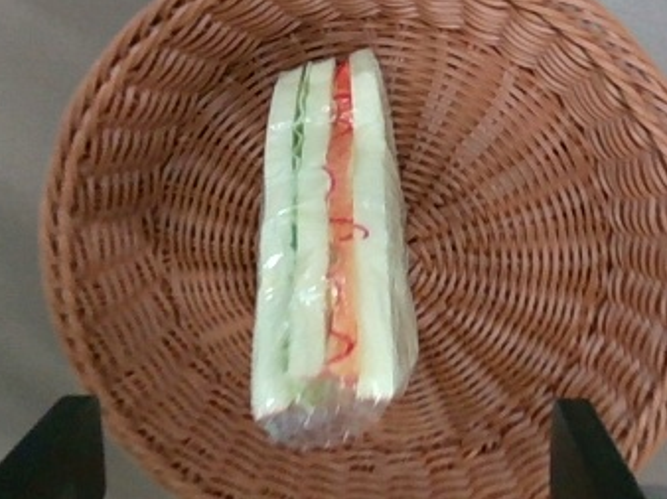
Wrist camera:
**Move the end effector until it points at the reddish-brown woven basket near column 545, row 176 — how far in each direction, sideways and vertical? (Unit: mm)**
85 mm to the right, 15 mm up

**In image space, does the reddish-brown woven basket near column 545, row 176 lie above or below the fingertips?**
above

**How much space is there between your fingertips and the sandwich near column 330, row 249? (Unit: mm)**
about 118 mm

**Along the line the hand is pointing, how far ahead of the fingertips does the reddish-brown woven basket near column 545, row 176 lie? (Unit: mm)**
about 195 mm

